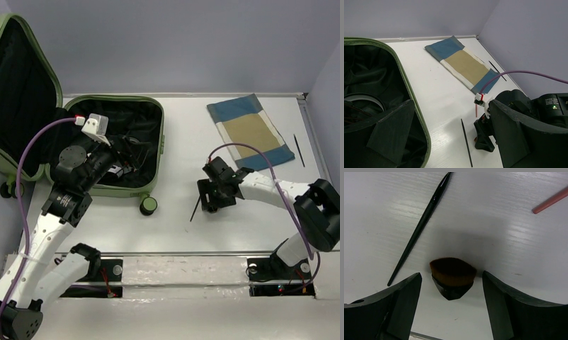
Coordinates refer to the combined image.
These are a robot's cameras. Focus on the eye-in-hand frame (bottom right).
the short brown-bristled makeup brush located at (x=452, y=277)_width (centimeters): 4.6
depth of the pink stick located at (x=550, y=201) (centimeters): 10.5
